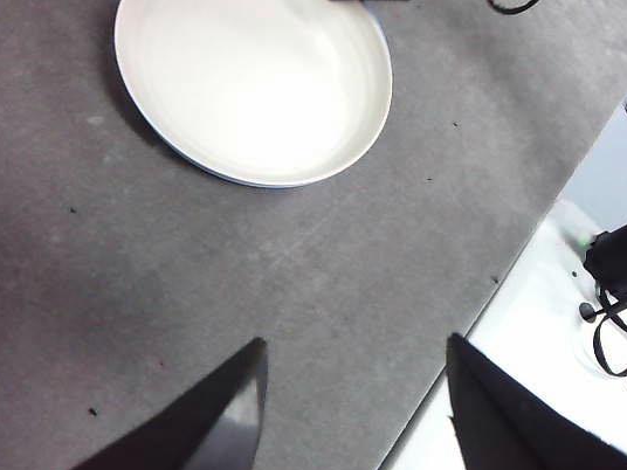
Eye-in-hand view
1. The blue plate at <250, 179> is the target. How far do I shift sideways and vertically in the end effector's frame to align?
It's 7.7 centimeters left and 3.1 centimeters down.
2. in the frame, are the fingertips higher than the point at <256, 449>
Yes.
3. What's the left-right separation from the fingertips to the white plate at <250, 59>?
It comes to 9.0 centimeters left.
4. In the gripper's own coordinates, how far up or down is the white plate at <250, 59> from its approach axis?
A correction of 4.5 centimeters up.
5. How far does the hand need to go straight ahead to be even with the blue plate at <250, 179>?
About 25.7 centimeters, forward only.
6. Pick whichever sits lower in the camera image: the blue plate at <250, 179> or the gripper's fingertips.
In the camera image, the gripper's fingertips appear lower than the blue plate at <250, 179>.
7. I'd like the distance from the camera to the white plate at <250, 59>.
Looks like 43.8 centimeters.
